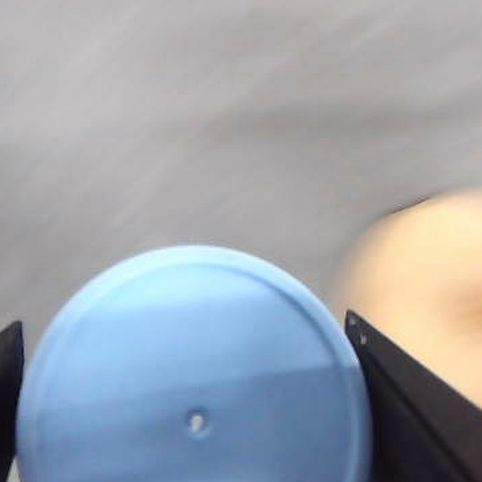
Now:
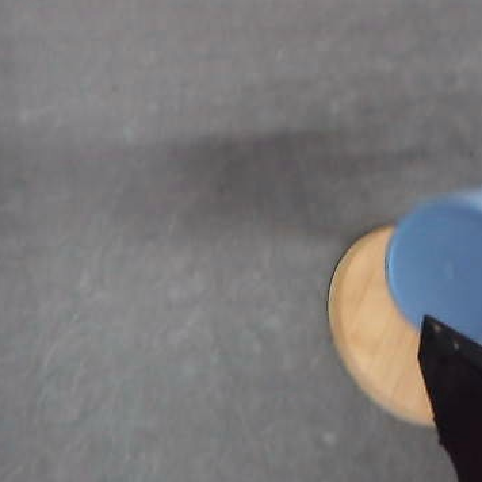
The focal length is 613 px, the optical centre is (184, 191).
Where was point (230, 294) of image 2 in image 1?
hidden
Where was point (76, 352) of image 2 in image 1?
out of view
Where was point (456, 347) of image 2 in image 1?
on the gripper
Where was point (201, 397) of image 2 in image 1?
hidden
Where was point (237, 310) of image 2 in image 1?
hidden
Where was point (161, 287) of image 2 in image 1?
hidden
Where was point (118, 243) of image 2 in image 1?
[61, 216]
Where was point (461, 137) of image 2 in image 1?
out of view
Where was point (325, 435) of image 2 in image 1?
out of view
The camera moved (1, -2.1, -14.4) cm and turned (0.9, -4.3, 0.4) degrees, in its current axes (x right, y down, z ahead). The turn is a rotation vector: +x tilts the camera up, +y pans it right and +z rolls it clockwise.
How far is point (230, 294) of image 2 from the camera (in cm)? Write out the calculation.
In image 1: hidden, so can't triangulate
Depth: about 47.0 cm
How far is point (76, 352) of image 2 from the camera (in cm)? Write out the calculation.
In image 1: out of view, so can't triangulate
Depth: about 43.9 cm
